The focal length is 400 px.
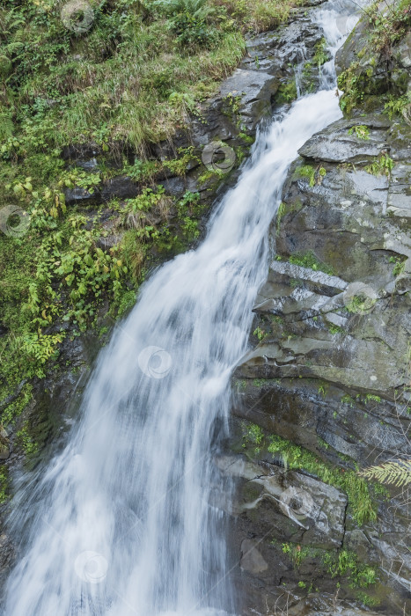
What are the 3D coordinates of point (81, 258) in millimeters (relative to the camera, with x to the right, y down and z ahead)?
(-1882, -754, 6117)

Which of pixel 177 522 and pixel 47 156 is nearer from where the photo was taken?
pixel 177 522

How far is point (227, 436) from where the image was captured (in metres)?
4.50

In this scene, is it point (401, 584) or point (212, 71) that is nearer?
point (401, 584)

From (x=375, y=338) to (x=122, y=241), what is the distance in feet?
13.2

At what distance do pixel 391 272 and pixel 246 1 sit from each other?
855cm

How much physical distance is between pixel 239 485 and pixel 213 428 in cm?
68

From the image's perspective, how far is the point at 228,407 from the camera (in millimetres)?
4512

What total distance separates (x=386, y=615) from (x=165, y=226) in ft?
17.8

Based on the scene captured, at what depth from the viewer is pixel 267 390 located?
13.7 ft

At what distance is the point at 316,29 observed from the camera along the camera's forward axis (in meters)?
8.43

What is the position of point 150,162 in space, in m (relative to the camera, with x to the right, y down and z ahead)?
(-0.93, -2.47, 6.84)

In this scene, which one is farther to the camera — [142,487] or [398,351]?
[142,487]

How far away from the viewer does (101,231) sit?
6.38 meters

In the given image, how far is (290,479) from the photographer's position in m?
3.93

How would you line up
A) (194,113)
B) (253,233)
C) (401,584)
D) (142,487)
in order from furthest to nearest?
(194,113)
(253,233)
(142,487)
(401,584)

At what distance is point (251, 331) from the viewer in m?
4.78

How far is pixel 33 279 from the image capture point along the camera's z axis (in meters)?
6.15

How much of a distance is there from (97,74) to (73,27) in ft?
5.19

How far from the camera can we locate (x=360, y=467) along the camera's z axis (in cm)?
364

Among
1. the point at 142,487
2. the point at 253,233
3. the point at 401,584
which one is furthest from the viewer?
the point at 253,233

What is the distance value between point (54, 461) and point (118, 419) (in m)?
0.94

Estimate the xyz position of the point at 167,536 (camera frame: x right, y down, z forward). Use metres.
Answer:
(-0.41, 2.50, 4.41)
